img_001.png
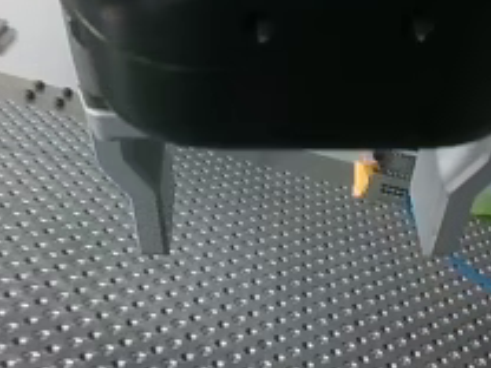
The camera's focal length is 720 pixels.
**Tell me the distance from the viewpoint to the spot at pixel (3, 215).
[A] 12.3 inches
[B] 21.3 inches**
B

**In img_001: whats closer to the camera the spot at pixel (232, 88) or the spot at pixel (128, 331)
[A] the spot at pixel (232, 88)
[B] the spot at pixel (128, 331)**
A

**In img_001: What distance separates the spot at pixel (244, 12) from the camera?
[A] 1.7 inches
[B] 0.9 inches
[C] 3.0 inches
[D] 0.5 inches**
C

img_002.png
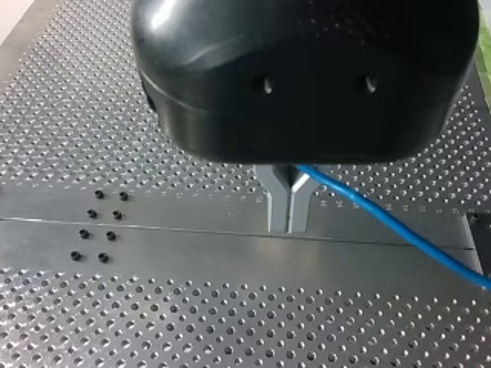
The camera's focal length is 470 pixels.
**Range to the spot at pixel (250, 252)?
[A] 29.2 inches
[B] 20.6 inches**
B

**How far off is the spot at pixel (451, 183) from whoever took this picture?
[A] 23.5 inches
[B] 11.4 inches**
A

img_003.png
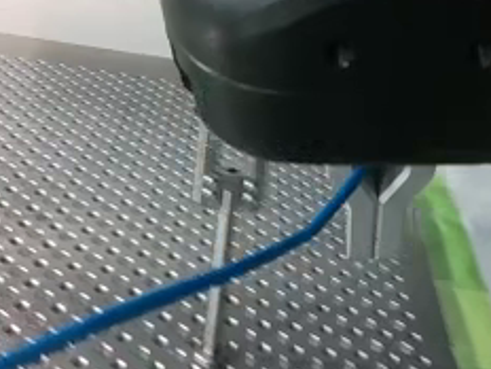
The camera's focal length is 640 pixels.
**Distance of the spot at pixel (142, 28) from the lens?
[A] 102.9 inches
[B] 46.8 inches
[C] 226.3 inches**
B

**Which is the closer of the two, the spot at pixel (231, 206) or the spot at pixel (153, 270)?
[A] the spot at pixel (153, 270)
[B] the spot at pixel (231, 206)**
B

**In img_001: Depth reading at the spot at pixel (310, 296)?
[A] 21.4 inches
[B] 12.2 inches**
A

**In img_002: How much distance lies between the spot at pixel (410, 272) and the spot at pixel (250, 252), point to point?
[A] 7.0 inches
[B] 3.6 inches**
A

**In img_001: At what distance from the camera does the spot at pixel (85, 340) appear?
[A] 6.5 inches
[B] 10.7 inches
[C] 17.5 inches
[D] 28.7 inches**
C

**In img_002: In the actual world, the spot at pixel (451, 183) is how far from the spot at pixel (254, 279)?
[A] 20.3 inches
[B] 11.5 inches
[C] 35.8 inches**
B

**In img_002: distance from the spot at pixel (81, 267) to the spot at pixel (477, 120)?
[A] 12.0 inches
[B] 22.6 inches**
B

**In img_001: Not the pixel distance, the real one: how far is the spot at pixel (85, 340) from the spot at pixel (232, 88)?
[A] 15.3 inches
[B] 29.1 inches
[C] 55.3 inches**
A

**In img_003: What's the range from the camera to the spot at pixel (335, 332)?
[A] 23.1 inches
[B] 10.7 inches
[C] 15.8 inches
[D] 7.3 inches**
C

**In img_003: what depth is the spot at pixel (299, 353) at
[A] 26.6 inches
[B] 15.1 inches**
B

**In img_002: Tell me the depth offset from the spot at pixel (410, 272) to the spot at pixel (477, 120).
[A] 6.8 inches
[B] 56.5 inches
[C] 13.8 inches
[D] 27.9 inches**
A

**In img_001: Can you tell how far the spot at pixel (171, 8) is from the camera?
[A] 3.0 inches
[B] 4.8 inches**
A

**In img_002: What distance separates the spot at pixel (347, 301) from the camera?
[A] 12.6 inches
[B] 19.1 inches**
B

